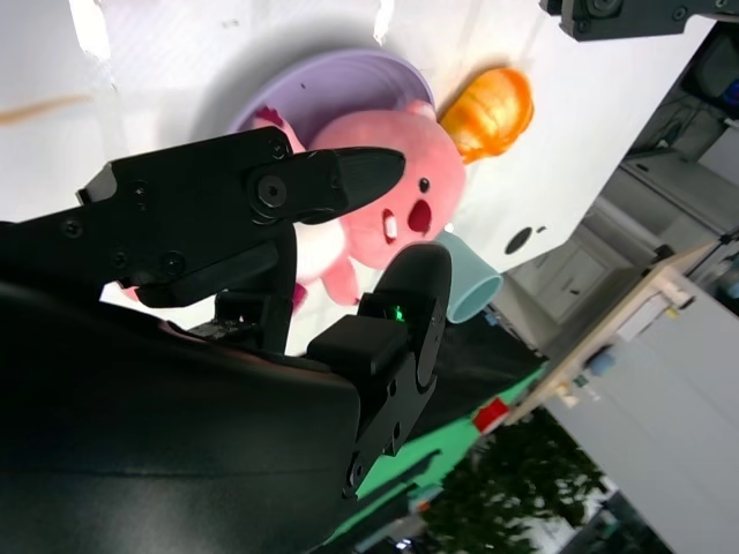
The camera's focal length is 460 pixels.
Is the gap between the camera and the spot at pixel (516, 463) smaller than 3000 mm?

no

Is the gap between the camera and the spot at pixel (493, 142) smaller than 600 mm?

yes

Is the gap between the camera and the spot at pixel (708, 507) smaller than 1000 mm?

no

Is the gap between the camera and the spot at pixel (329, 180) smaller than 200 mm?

yes

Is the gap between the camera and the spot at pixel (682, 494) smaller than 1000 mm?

no

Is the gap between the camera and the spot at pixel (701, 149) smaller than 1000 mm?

no

